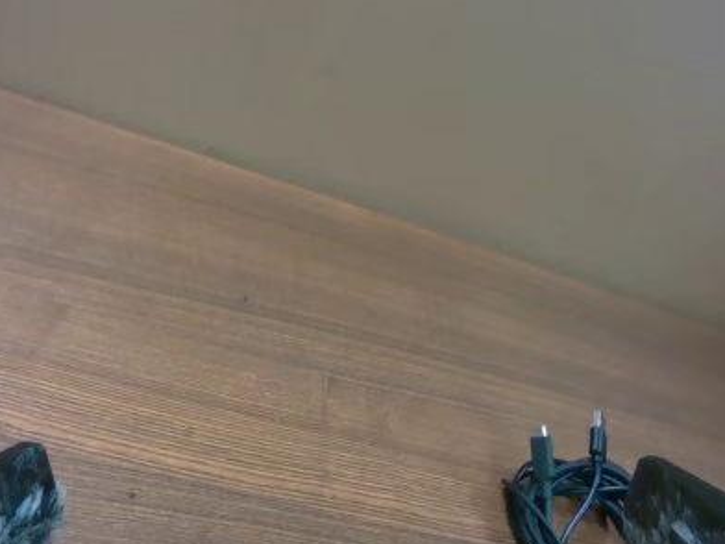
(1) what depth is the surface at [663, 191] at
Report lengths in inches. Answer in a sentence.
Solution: The surface at [663, 191] lies at roughly 26.1 inches from the camera.
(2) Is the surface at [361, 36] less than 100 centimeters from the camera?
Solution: yes
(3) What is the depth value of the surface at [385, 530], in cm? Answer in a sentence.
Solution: The camera is separated from the surface at [385, 530] by 30.6 centimeters.
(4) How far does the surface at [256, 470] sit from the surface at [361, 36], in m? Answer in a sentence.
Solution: As the crow flies, the surface at [361, 36] to the surface at [256, 470] is 0.413 meters.
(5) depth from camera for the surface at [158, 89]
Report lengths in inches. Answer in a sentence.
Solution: The surface at [158, 89] is at a depth of 22.5 inches.
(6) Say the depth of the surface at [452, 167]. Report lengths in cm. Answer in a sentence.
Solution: In this image, the depth of the surface at [452, 167] is roughly 63.3 centimeters.
